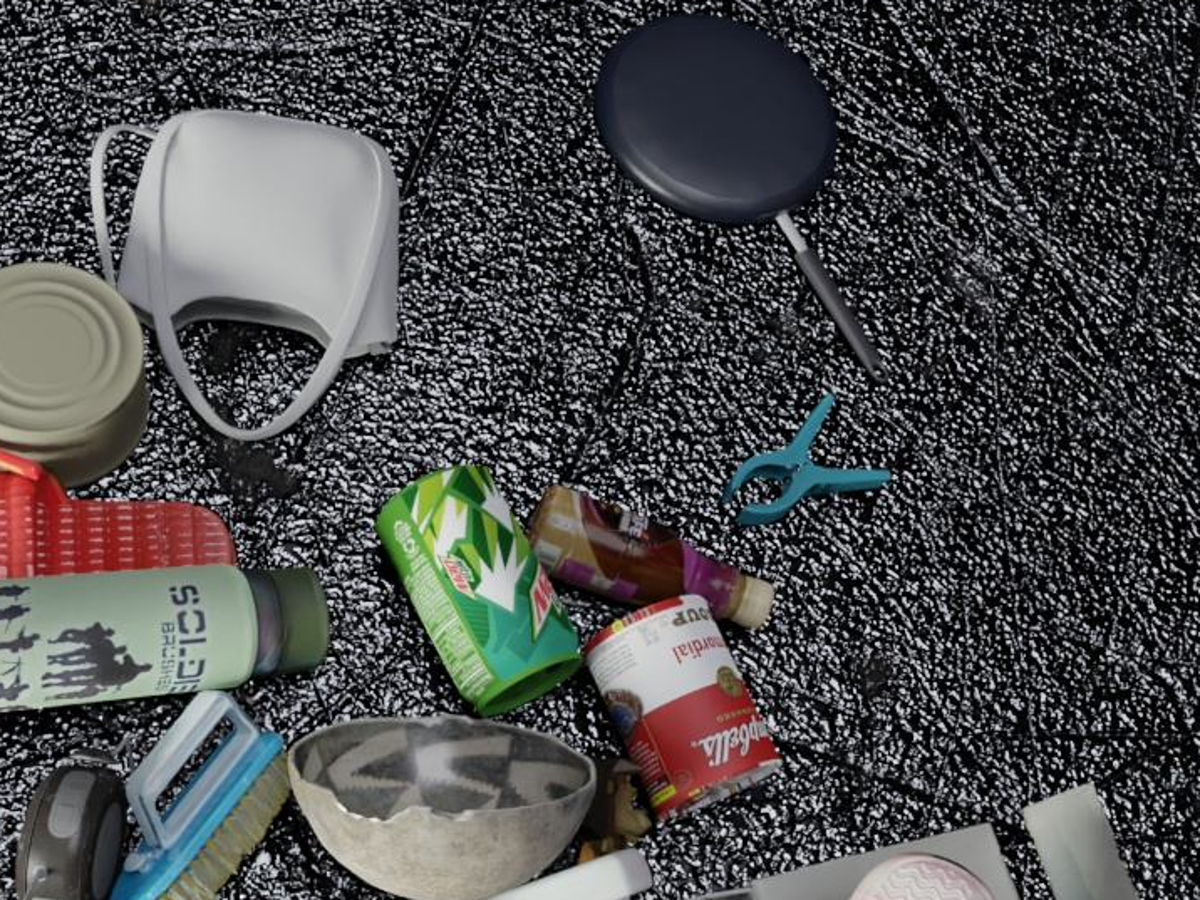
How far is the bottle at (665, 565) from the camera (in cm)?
101.8
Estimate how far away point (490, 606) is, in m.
0.933
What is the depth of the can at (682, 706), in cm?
96.8
